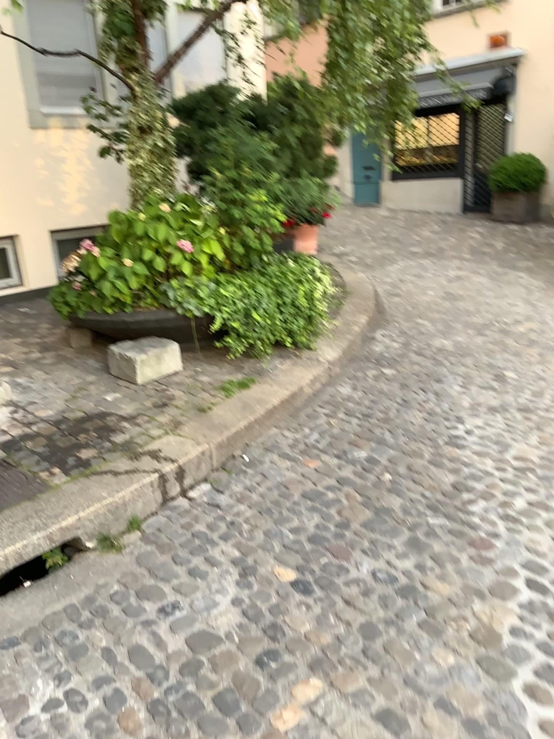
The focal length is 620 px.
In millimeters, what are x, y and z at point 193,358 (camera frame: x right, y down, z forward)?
(-620, -68, 4504)

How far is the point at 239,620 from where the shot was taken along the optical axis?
2.15 meters

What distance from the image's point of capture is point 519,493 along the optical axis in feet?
9.30

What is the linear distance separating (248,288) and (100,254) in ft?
3.44

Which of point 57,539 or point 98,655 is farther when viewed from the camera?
point 57,539

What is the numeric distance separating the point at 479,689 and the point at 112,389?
289 centimetres

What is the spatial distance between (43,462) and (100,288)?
58.5 inches

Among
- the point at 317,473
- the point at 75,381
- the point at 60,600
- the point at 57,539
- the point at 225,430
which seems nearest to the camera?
the point at 60,600

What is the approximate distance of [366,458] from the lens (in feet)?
10.7

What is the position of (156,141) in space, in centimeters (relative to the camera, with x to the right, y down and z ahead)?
(-97, -178, 487)

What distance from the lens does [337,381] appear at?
14.3ft

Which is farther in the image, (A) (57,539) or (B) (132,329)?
(B) (132,329)

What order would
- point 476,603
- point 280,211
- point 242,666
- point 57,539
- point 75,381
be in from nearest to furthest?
point 242,666
point 476,603
point 57,539
point 75,381
point 280,211

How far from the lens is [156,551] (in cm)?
263

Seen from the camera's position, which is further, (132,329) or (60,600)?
(132,329)

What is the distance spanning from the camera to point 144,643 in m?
2.08

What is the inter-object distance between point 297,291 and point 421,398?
1244 millimetres

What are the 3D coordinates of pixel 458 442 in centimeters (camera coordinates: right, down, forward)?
(99, 41, 338)

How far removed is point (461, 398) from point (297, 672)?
2.44 m

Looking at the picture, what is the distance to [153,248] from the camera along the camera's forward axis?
166 inches

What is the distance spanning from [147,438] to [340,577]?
147cm

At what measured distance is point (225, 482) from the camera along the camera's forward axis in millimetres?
3168

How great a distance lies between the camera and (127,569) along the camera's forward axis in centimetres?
252
